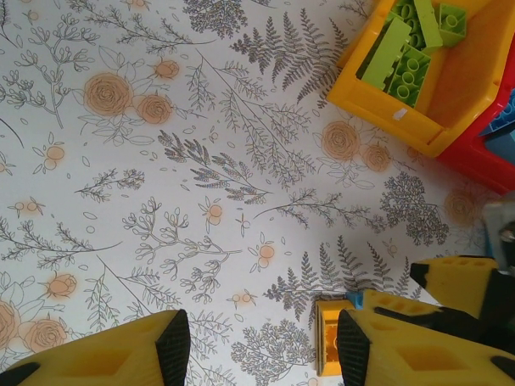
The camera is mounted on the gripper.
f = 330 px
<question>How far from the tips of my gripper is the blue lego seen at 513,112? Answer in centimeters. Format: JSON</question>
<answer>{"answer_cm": 38.8}</answer>
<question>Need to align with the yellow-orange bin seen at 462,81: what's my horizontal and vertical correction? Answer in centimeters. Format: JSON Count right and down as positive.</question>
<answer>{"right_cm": 19.1, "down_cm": -4.2}</answer>
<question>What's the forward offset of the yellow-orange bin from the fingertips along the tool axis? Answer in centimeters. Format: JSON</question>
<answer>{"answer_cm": 26.0}</answer>
